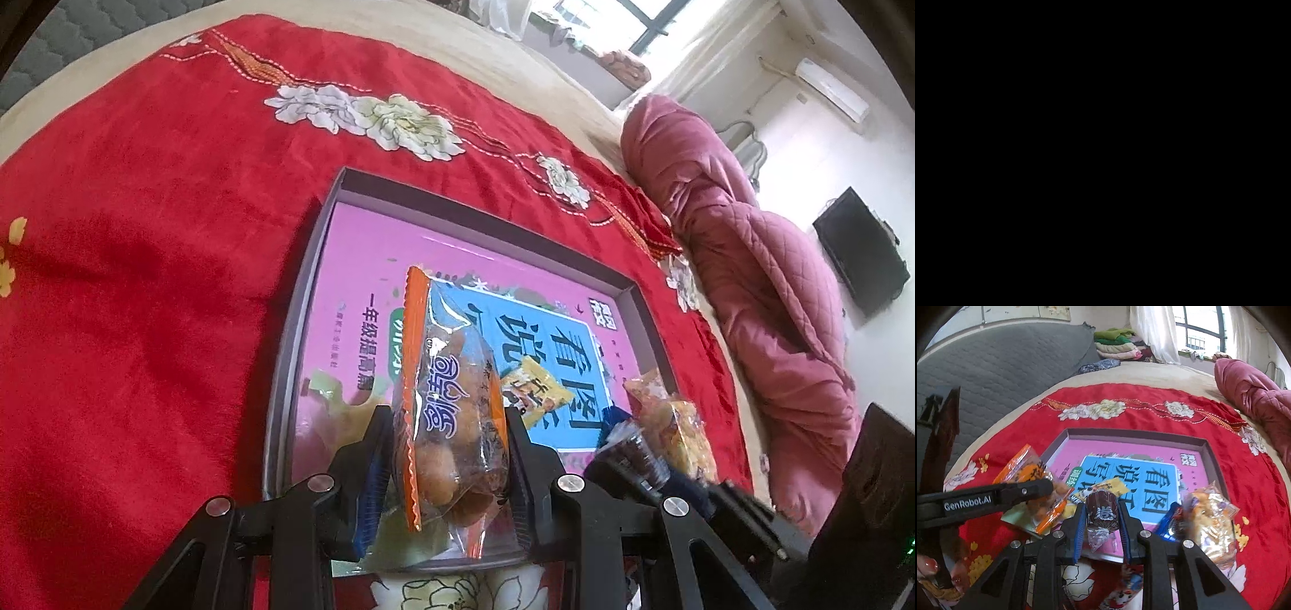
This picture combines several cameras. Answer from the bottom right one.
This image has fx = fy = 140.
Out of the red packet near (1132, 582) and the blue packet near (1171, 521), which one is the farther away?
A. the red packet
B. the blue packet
B. the blue packet
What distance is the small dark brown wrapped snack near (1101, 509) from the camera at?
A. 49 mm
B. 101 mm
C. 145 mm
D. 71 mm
B. 101 mm
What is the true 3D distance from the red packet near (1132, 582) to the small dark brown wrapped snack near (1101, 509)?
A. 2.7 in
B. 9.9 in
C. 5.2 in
A. 2.7 in
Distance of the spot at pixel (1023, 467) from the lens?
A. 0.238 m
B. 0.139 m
B. 0.139 m
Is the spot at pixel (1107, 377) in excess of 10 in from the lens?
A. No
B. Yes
B. Yes
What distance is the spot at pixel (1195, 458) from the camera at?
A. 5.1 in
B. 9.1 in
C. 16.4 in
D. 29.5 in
B. 9.1 in
